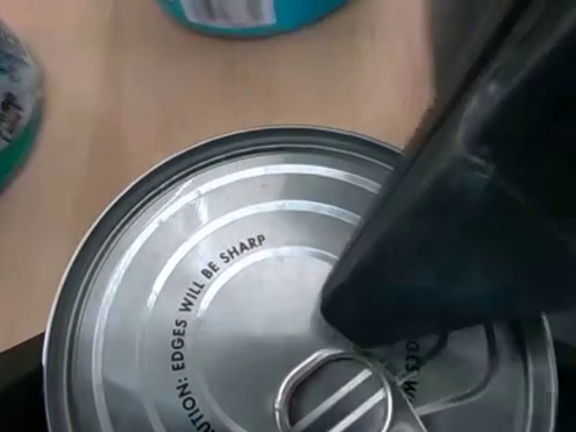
How far are the gripper fingertips from the teal tin at 251,26? Write numbers in words.
Answer: Ten centimetres
